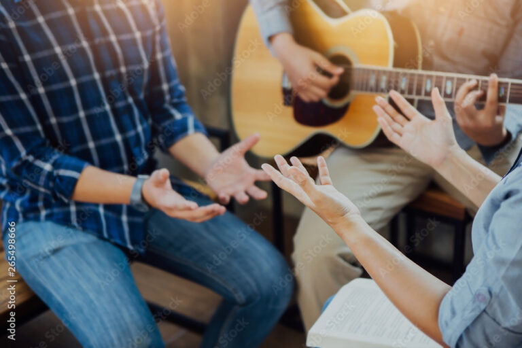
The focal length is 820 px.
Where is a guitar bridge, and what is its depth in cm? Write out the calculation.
Location: (287, 91)
Edge pixels: (284, 73), (289, 105)
Size in pixels = √((289 − 284)² + (105 − 73)²) = 32 px
True size ≈ 8.5 cm
Distance = focal length × true size / size in pixels = 820 × 8.5 / 32 = 217.8 cm
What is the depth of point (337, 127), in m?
2.012
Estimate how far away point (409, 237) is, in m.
2.481
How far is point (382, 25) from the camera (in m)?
1.901
